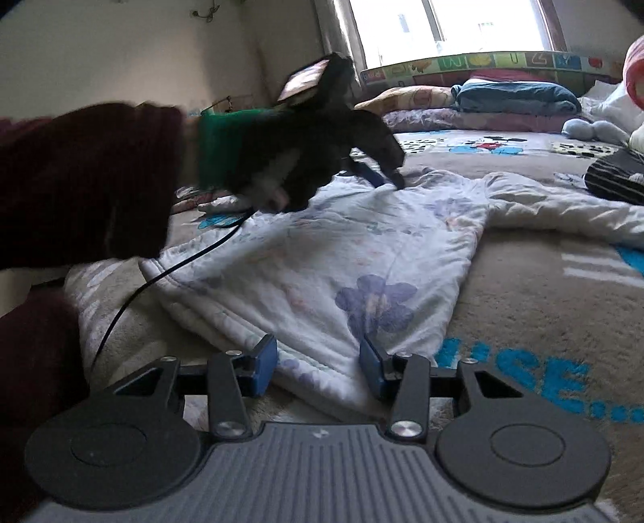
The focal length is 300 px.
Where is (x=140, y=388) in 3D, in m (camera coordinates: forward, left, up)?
(0.073, 0.053, -0.034)

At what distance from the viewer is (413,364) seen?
89mm

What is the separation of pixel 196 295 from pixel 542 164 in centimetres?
53.6

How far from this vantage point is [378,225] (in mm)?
259

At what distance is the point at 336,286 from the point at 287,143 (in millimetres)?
119

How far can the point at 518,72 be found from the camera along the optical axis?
3.298 ft

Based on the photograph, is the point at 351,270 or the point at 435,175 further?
the point at 435,175

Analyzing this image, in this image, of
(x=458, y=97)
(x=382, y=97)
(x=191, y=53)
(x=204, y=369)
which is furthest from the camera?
(x=191, y=53)

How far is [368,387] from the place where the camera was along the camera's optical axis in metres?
0.12

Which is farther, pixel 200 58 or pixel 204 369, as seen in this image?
pixel 200 58

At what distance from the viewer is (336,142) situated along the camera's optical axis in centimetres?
24.2

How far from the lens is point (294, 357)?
0.15m

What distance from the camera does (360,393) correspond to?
4.82 inches

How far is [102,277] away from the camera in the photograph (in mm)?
397

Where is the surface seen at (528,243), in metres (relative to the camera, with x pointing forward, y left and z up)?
(0.194, -0.166, 0.022)

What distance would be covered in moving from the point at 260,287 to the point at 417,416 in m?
0.17

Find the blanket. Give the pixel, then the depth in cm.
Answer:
(523,290), 15.1 cm

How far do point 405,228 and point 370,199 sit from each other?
0.09 m
